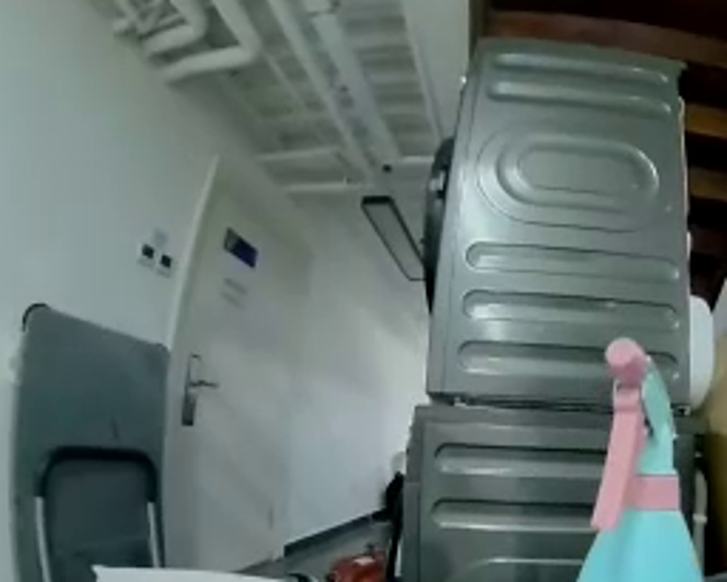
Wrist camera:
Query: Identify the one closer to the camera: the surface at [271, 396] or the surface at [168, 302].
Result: surface at [168, 302]
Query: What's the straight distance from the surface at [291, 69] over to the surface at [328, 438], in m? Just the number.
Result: 2.47
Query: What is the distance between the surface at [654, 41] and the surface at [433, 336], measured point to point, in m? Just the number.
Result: 1.47
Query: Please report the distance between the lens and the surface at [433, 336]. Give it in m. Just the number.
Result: 0.75
